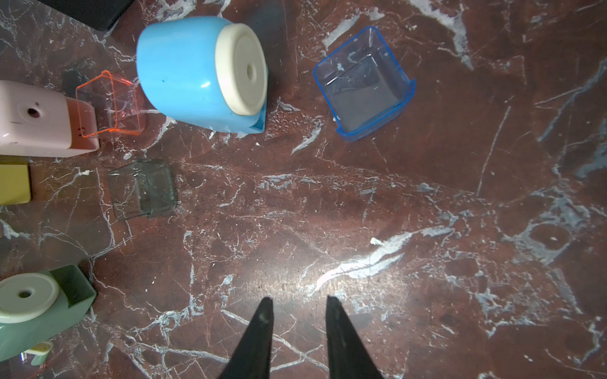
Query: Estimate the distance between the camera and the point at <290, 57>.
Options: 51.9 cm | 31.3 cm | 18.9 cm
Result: 18.9 cm
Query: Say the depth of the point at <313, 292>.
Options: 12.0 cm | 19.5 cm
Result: 19.5 cm
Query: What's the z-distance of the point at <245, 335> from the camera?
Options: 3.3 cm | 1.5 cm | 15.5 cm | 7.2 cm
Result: 7.2 cm
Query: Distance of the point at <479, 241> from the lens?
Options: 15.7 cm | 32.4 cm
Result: 15.7 cm
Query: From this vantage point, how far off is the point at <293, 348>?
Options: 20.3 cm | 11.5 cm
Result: 20.3 cm
